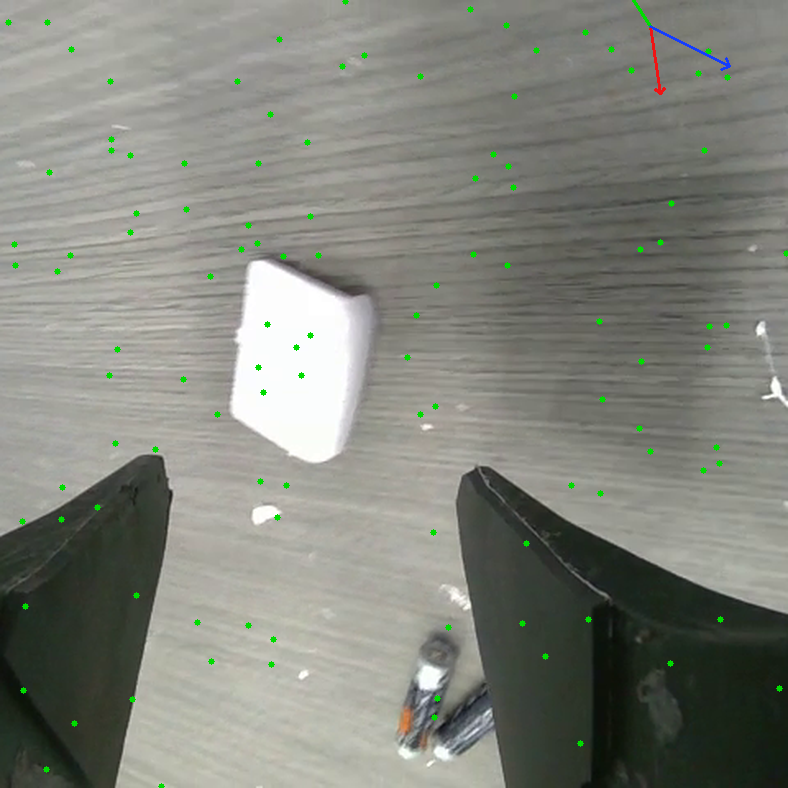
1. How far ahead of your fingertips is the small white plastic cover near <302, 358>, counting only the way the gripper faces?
4.5 cm
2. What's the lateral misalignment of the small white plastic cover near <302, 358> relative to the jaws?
Left by 0.3 cm
